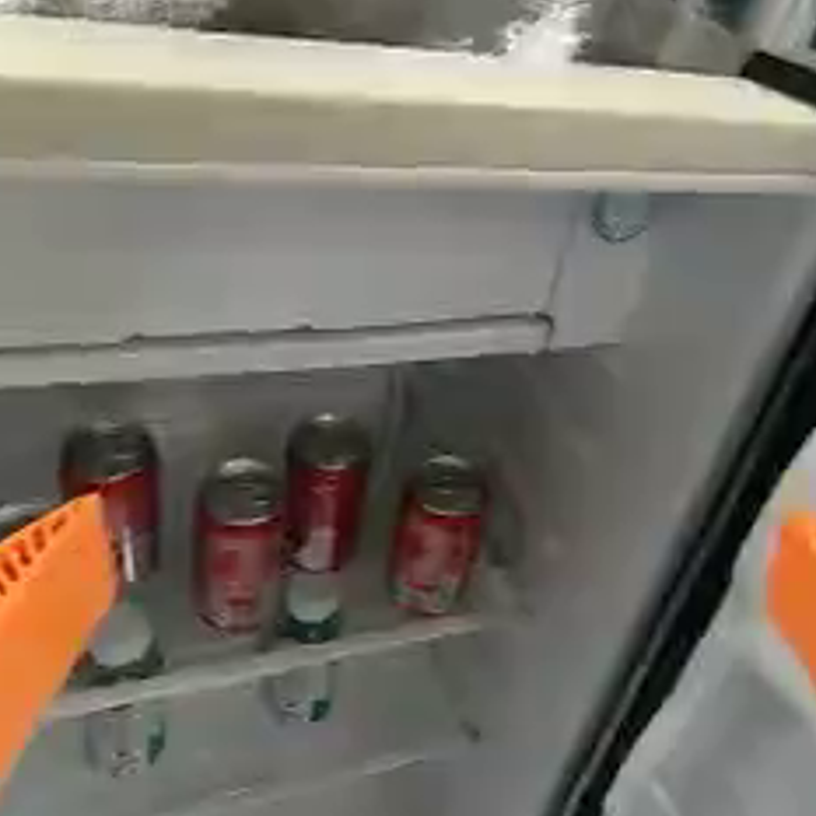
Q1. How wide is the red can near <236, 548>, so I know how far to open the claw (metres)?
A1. 0.049 metres, roughly.

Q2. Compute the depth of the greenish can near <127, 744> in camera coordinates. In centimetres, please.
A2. About 60.4 centimetres.

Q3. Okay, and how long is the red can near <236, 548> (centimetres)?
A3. 11.5 centimetres end to end.

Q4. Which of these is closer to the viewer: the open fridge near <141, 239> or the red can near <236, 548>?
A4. The open fridge is closer to the camera.

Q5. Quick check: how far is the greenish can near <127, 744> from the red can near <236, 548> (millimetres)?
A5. I'd say 230 millimetres.

